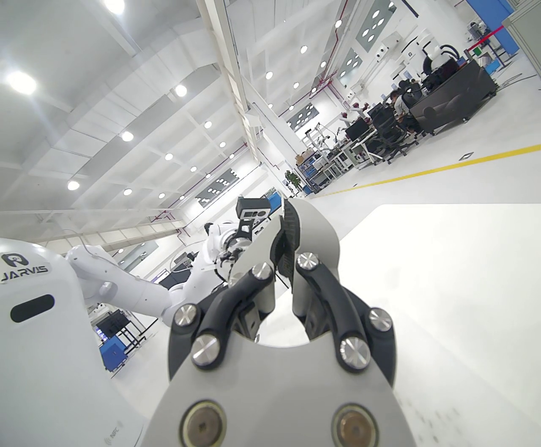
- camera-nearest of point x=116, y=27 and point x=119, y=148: point x=116, y=27
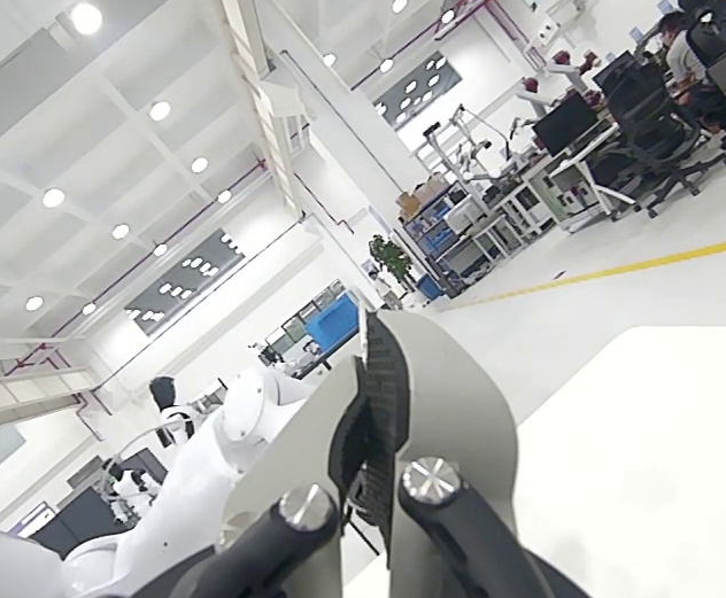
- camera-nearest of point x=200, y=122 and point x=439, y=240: point x=200, y=122
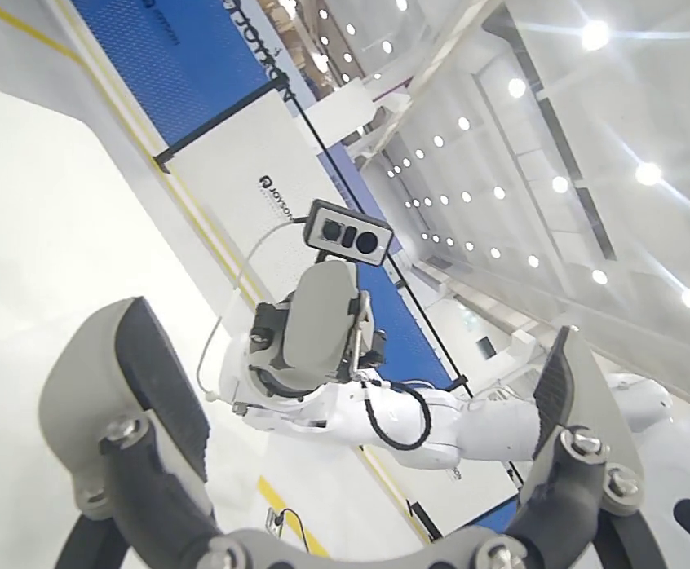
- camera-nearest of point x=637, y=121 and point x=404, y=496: point x=404, y=496
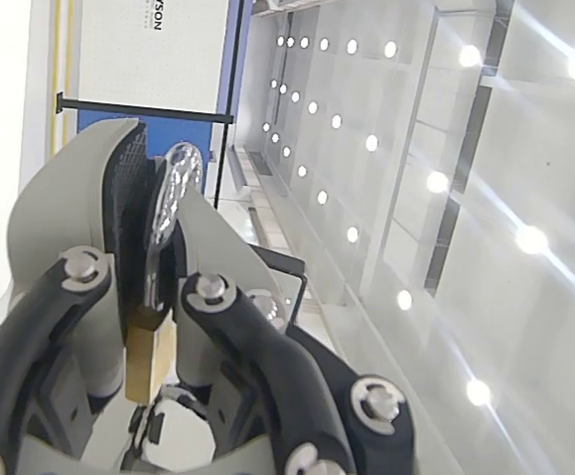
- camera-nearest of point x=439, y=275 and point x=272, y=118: point x=439, y=275
